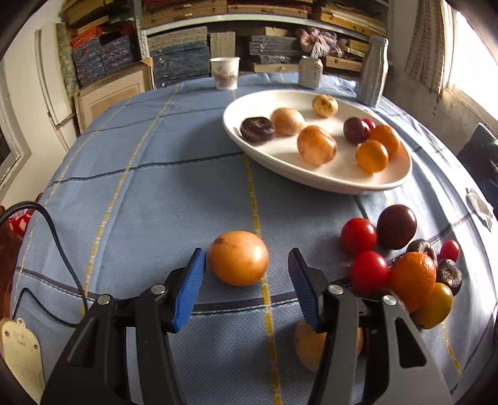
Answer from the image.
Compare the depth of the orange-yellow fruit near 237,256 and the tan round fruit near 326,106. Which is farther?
The tan round fruit.
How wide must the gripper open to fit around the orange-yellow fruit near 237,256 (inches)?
That'd be about 1.5 in.
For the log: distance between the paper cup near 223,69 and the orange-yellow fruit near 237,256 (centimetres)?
That's roughly 43.3 cm.
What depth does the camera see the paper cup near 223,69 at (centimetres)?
Maybe 36.5 cm.
